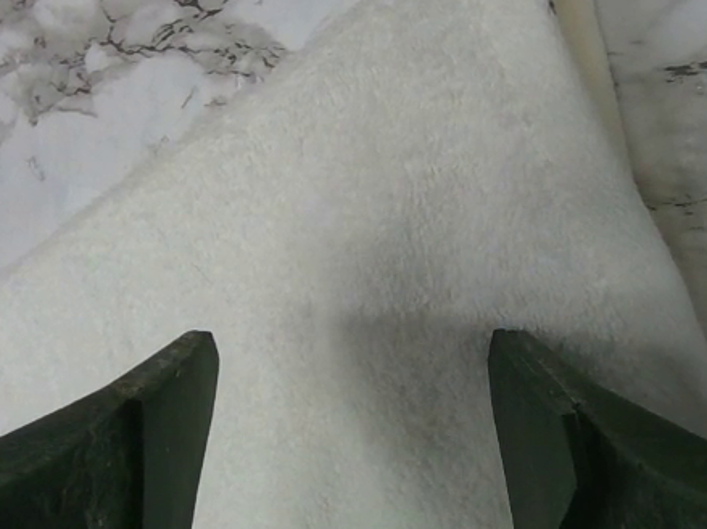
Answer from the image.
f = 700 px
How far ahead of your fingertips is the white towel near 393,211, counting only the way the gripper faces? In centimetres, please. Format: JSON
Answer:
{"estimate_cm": 2.7}
